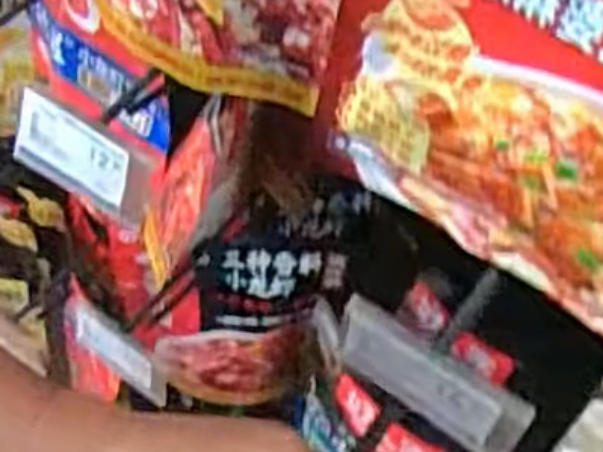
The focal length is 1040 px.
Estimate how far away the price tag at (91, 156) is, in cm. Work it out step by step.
Endpoints: (16, 118), (148, 195)
Real span ≈ 7.2 cm
Apparent span = sqrt((148 - 16)^2 + (195 - 118)^2) = 153 px
Depth = focal length * real span / apparent span = 1040 * 7.2 / 153 = 48.9 cm
